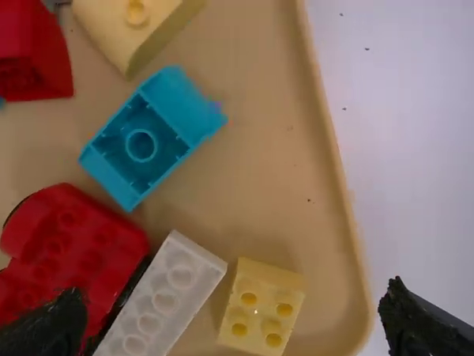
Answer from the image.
<question>Looking at this image, which object is closer to the gripper's fingertips: the white brick seen at (154, 312) or the pale yellow four-stud brick seen at (262, 309)?</question>
<answer>the pale yellow four-stud brick</answer>
<question>Which horizontal direction must the red wheeled block seen at (64, 246) itself travel to be centred in the picture?</question>
<answer>right</answer>
<question>On the screen, to get to the pale yellow sloped brick seen at (146, 24), which vertical direction does the pale yellow four-stud brick seen at (262, 309) need to take?</question>
<answer>up</answer>
<question>Can you tell if the pale yellow sloped brick seen at (146, 24) is to the right of your hand? Write 1 for yes and 0 for no.</question>
<answer>0</answer>
<question>so is the blue brick seen at (154, 134) more than 4 centimetres from the fingertips in a straight line or what? Write 1 for yes and 0 for no.</question>
<answer>1</answer>
<question>To place the red wheeled block seen at (64, 246) at the pale yellow sloped brick seen at (146, 24), would a person move it down or up in the picture?</question>
<answer>up</answer>
<question>Would the fingertips stop short of the pale yellow sloped brick seen at (146, 24) with the gripper advancing 4 centimetres? Write 1 for yes and 0 for no.</question>
<answer>1</answer>
